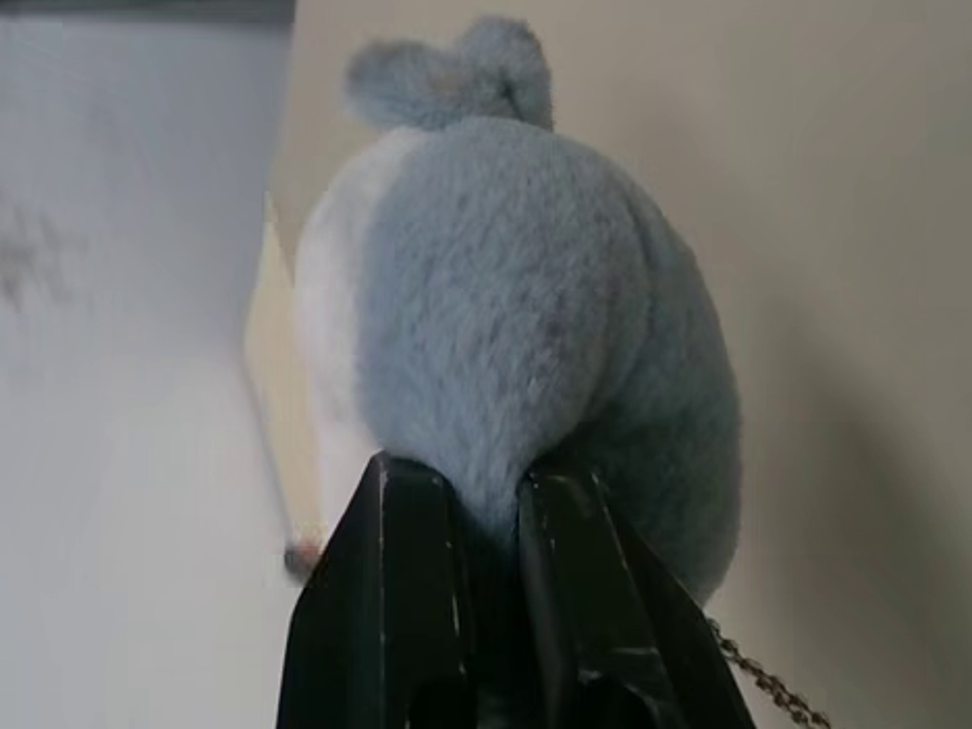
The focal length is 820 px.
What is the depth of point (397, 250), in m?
0.086
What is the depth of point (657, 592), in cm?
7.0
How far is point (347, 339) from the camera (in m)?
0.088
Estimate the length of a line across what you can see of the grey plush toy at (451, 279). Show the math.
True span ≈ 5.2 cm
Edges: (299, 251), (719, 331)
Apparent span = sqrt((719 - 299)^2 + (331 - 251)^2) = 428 px
